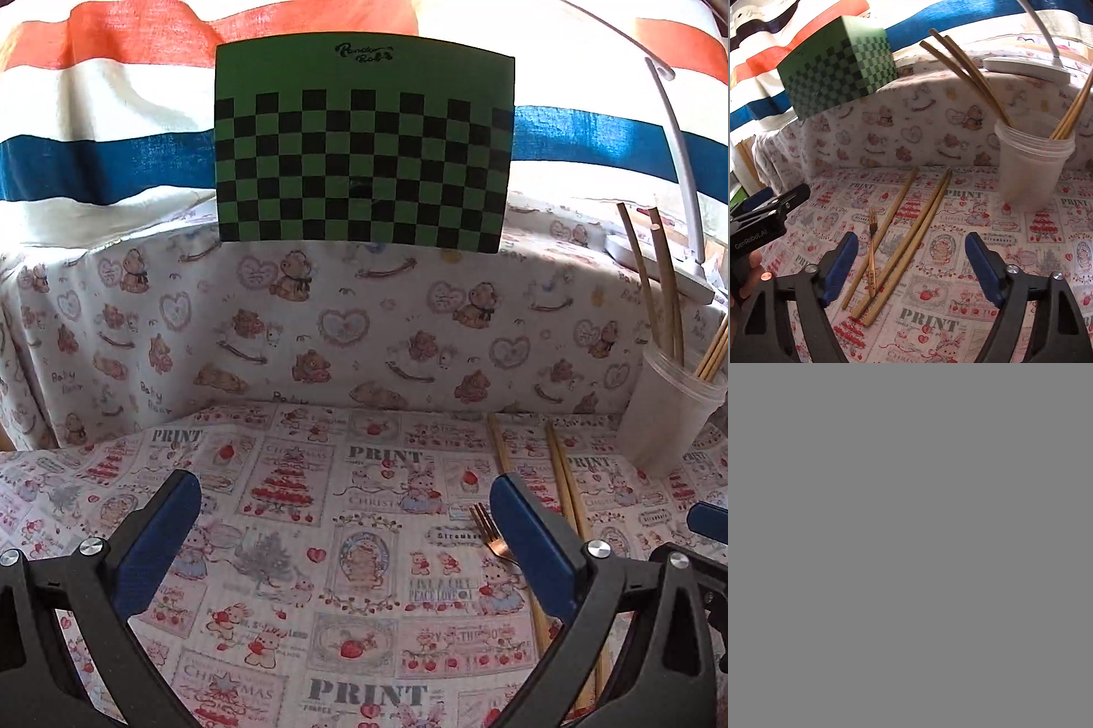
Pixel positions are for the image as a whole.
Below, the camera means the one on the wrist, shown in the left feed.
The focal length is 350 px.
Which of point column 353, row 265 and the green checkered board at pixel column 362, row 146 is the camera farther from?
point column 353, row 265
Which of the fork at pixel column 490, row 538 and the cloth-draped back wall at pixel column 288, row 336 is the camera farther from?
the cloth-draped back wall
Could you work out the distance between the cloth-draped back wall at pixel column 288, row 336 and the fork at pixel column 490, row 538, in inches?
7.7 in
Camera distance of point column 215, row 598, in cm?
13.5 cm
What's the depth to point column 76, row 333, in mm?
244 mm
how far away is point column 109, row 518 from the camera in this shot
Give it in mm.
169 mm
